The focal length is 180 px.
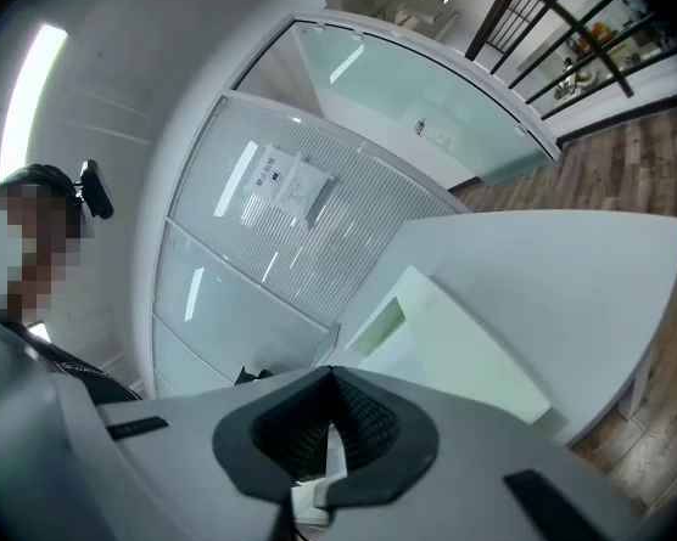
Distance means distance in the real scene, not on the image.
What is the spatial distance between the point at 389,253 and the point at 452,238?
545mm

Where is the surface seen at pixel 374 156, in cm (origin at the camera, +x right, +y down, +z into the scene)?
(21.6, -69.3, 100.9)

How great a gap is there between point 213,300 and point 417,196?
1.688 meters

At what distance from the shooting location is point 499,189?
5.132 ft

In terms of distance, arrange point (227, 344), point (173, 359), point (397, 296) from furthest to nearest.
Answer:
1. point (173, 359)
2. point (227, 344)
3. point (397, 296)

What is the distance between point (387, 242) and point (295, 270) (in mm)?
617

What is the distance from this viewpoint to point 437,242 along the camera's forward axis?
0.439 metres

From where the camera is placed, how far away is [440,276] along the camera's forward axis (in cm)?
34.4

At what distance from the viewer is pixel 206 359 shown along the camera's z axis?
1491 millimetres

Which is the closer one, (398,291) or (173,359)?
(398,291)

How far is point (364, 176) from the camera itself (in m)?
1.040

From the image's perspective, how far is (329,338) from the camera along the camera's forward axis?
0.966m

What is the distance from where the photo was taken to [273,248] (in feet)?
3.894

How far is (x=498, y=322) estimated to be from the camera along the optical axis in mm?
160

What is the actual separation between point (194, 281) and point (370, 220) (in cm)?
150.0

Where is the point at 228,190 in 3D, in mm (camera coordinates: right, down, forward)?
(-785, -582, 1152)

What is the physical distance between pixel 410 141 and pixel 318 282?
2160mm

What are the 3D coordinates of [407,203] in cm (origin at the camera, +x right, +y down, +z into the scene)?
(41.1, -40.5, 103.9)

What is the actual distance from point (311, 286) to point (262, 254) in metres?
0.401

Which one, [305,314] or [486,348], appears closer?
[486,348]

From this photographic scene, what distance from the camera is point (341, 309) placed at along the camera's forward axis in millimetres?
1203

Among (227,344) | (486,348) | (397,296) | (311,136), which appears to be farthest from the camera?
(227,344)

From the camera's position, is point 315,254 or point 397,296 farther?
point 315,254
